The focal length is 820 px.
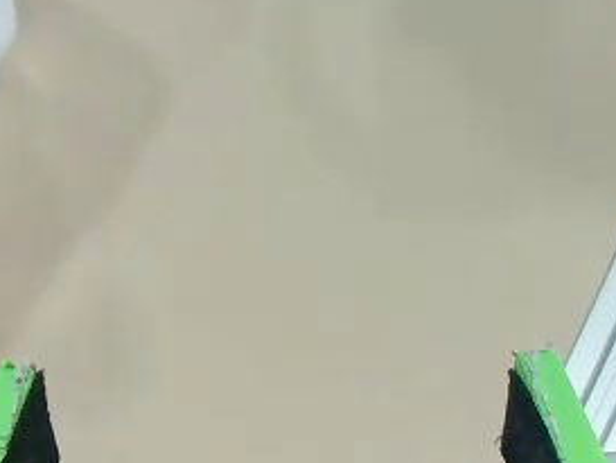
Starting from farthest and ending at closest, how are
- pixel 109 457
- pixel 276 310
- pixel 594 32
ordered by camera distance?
pixel 594 32 → pixel 276 310 → pixel 109 457

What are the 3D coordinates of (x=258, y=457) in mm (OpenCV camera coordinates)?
(-26, 123, 433)

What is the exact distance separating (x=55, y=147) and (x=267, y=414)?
196 millimetres

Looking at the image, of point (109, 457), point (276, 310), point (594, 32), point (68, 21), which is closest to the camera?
point (109, 457)

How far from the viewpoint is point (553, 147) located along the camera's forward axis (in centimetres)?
50.4

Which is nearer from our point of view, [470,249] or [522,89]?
[470,249]

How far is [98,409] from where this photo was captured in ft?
1.407

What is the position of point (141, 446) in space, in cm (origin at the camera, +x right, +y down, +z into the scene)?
(-8.9, 11.7, 42.7)

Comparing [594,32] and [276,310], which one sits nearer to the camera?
[276,310]

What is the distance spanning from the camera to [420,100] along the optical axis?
1.644 ft

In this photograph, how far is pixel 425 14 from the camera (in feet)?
1.699

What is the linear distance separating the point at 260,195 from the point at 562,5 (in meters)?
0.252

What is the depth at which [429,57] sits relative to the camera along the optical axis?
51.0 centimetres

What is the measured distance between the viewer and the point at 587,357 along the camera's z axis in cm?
61.3

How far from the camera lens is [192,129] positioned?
478 millimetres

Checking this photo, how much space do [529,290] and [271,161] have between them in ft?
0.561

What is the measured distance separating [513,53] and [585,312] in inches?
6.86

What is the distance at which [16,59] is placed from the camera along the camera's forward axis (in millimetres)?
475

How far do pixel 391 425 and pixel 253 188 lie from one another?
0.156 metres

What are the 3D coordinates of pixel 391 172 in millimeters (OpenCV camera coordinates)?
(50, -35, 486)

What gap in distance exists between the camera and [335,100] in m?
0.493

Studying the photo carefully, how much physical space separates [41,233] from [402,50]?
249 mm

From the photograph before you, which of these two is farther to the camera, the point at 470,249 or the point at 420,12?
the point at 420,12
